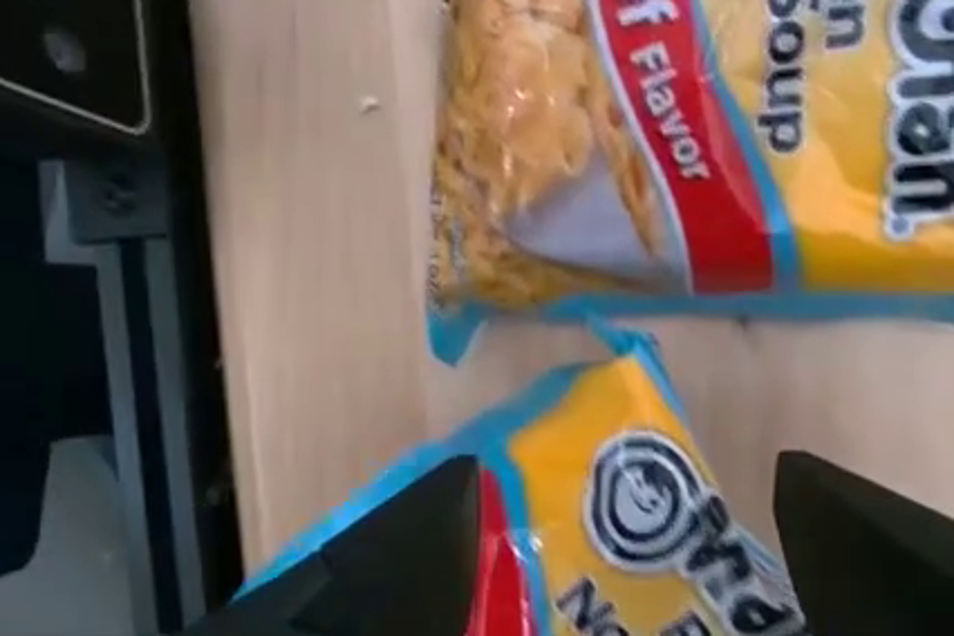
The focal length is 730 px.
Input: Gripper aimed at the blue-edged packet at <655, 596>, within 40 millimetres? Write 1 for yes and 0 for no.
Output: 1
